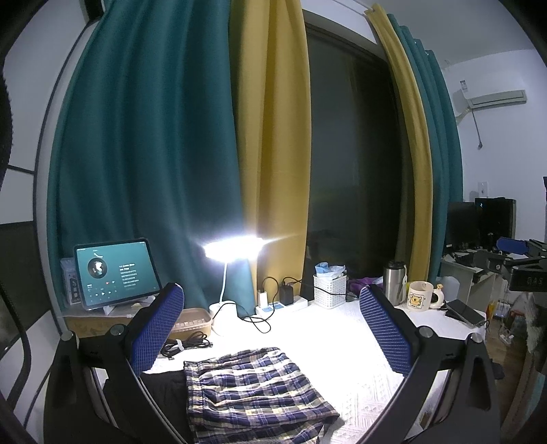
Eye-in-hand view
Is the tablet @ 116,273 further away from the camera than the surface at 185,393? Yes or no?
yes
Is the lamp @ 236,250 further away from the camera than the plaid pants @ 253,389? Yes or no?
yes
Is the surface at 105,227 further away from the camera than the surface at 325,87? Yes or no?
no
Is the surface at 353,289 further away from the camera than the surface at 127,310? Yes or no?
yes
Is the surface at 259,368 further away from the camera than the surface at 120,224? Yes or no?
no
